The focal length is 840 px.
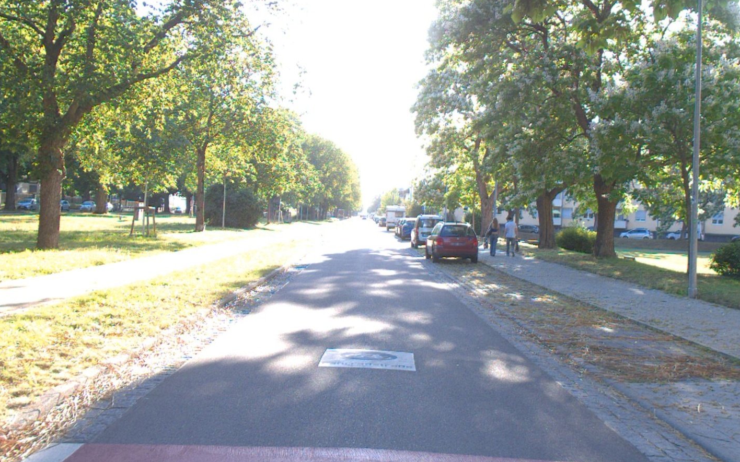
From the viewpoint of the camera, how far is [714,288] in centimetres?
1828

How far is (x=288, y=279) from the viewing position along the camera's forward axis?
20962mm

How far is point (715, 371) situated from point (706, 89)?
1435 cm

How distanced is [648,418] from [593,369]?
7.45 ft

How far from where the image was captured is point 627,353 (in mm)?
10381

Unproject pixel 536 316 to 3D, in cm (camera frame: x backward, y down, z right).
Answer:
(-1439, 139, 284)

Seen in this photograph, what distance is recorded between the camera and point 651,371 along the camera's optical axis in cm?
899

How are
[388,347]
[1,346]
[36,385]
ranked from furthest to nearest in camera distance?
[388,347], [1,346], [36,385]

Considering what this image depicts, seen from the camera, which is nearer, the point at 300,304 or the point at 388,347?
the point at 388,347

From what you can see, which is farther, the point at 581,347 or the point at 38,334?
the point at 581,347

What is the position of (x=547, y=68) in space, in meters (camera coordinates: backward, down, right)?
(-27.06, -5.00, 5.74)

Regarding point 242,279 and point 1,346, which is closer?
point 1,346

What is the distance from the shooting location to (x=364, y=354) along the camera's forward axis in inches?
362

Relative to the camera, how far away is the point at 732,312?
1502 cm

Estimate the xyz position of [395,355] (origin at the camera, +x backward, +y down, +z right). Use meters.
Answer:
(-9.26, 1.30, 0.28)

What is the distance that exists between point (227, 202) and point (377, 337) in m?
49.0

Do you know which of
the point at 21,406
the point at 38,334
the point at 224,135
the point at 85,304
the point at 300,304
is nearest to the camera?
the point at 21,406

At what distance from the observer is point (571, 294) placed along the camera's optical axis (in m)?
18.4

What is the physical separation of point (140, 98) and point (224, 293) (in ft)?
41.8

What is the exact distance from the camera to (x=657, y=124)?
72.2 ft

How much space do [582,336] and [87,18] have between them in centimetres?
1236

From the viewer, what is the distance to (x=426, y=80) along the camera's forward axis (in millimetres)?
56672

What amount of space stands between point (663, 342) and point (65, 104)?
16700 millimetres
